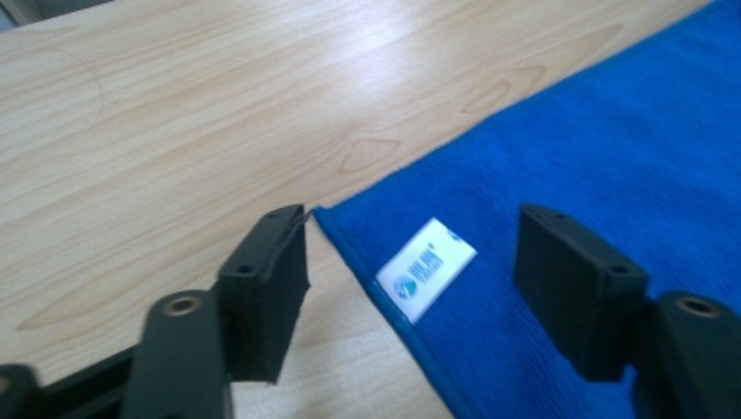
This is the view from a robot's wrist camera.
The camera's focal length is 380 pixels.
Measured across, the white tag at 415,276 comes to 2 cm.
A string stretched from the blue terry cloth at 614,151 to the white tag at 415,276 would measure 11 cm.
